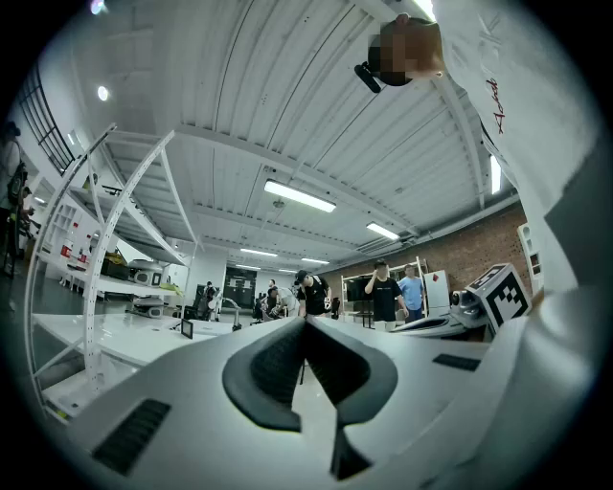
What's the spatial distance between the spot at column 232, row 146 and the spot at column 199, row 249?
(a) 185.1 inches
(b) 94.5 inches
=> a
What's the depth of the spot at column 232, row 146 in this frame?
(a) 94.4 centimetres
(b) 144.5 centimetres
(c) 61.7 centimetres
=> b
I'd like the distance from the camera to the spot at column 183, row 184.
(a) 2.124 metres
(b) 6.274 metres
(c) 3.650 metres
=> a
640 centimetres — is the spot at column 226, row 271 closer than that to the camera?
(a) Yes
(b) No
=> a
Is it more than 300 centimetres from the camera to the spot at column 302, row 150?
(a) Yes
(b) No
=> b
